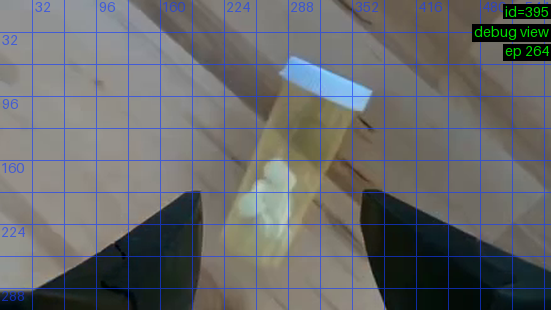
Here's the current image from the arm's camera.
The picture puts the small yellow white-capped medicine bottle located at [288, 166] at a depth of 13.8 cm.
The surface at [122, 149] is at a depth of 14.5 cm.
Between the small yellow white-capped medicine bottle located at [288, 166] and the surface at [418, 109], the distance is 4.5 cm.
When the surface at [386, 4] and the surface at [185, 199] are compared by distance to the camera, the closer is the surface at [185, 199].
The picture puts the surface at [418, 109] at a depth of 13.2 cm.
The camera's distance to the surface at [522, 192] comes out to 13.3 cm.
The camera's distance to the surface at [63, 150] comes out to 14.8 cm.
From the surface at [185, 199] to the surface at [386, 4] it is 8.6 cm.
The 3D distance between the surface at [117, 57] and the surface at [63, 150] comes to 4.2 cm.
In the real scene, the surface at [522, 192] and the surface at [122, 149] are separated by 13.5 cm, point to point.
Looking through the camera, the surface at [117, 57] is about 14.0 cm away.
